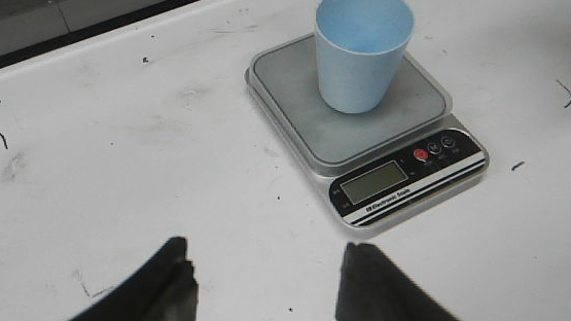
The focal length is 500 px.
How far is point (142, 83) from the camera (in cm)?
50.9
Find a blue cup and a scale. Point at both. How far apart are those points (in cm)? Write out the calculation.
Blue cup: pixel (364, 25), depth ≈ 42.0 cm
Scale: pixel (383, 164), depth ≈ 42.4 cm
Gap in the image plane ≈ 11.7 cm
Depth gap = 42.4 - 42.0 = 0.4 cm
Distance = √(gap in the image plane² + depth gap²) = √(11.7² + 0.4²) = 11.7 cm
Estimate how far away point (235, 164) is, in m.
0.452
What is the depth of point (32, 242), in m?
0.410
